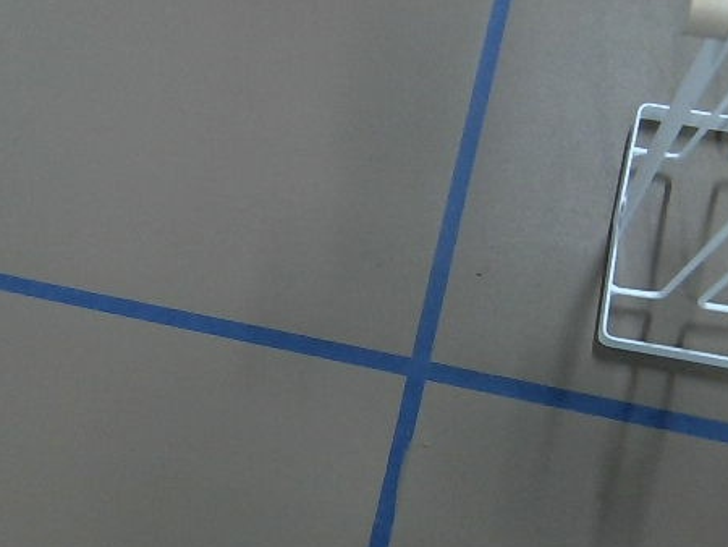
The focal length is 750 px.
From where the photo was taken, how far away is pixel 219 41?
467mm

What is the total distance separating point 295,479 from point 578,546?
142mm

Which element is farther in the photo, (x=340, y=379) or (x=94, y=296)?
(x=94, y=296)

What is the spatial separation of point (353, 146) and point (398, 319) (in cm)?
10.7

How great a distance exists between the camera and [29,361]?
0.417 m

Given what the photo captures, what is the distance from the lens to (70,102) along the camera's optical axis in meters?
0.468

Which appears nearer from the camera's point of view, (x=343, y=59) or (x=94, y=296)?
(x=94, y=296)

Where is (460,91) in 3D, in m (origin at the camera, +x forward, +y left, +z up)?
(0.435, -0.055, 0.105)

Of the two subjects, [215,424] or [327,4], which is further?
[327,4]

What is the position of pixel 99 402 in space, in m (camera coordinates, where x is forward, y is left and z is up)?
(0.405, 0.144, -0.070)

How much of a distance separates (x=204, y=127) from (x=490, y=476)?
0.850ft

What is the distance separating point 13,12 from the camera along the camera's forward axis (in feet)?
1.625

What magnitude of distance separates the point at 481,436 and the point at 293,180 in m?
0.177

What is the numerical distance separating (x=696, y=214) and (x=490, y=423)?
0.503 feet

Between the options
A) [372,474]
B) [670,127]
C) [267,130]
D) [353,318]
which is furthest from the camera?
[267,130]

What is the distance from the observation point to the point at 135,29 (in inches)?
18.83

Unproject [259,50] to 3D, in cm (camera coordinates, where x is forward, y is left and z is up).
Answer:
(46.2, 6.4, 13.5)

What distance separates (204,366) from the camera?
403mm

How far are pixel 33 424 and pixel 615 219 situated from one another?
13.08 inches

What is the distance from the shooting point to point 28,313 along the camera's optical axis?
1.400ft

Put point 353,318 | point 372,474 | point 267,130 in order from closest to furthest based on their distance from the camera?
point 372,474, point 353,318, point 267,130

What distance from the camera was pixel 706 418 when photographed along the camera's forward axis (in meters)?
0.363

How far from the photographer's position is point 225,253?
42.3 centimetres
